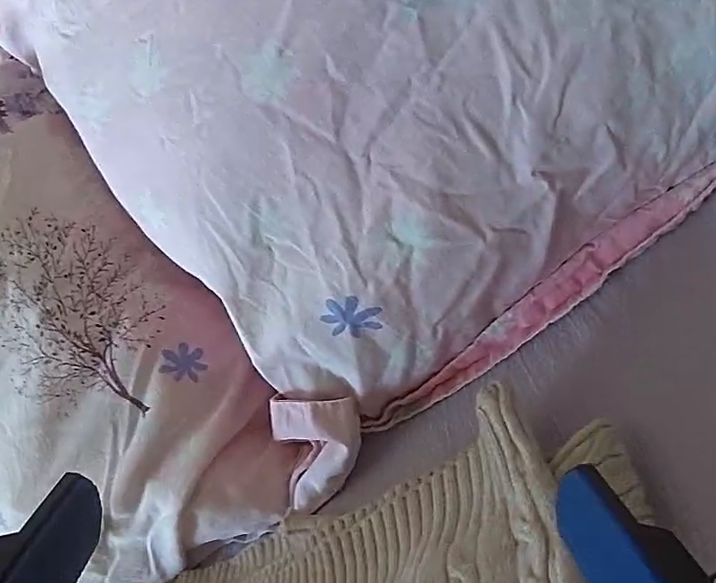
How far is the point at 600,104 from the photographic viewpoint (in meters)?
0.166

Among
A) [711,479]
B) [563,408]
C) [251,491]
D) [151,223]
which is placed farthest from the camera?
[251,491]

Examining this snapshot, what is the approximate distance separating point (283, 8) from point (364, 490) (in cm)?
21.6

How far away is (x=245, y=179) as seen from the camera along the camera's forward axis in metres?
0.202

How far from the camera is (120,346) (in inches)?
11.41

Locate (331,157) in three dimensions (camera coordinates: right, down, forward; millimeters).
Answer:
(-9, -47, 189)

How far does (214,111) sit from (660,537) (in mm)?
190

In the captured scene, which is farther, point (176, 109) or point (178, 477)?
point (178, 477)

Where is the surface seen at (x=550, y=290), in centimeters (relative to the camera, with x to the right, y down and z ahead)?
(8.2, -0.1, 22.5)

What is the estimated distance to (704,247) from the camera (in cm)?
18.2

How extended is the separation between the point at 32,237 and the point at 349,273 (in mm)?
199

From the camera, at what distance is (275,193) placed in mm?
202

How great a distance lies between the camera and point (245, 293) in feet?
0.763

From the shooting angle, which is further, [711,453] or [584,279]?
[584,279]

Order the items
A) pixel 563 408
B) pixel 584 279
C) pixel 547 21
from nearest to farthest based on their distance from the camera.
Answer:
pixel 547 21, pixel 563 408, pixel 584 279

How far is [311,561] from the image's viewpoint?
0.798ft

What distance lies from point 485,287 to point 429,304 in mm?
24

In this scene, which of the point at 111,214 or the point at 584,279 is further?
the point at 111,214

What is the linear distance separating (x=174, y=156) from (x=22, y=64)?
21.5 centimetres

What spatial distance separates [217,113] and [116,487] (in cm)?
23.7

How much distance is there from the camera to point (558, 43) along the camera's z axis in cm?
15.6

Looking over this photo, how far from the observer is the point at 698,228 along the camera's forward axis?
190 mm

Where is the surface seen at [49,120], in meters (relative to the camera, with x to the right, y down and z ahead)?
(-0.186, -0.106, 0.286)
